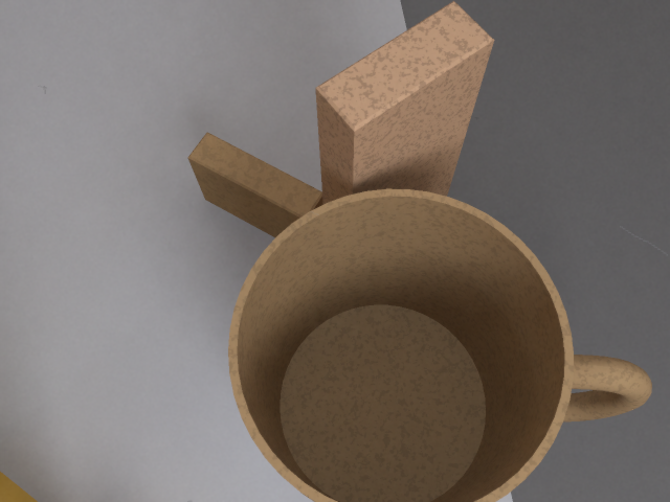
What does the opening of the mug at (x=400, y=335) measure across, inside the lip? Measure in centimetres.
8.8 cm.
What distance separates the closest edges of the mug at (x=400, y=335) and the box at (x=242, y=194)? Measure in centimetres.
2.7 cm.
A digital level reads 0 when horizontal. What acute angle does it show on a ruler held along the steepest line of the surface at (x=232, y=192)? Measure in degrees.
90°.
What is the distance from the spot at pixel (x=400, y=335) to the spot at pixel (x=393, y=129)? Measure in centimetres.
11.4 cm.
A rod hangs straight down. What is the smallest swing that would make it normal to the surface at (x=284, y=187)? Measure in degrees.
0°.
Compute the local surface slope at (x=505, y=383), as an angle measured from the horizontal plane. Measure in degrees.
87°.
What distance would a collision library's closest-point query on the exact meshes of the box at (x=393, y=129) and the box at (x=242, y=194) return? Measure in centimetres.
0.7 cm.
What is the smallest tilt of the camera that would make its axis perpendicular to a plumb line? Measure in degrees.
68°.
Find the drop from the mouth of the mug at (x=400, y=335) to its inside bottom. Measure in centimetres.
9.4 cm.
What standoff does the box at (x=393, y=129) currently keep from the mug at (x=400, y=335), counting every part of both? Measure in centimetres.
0.4 cm.
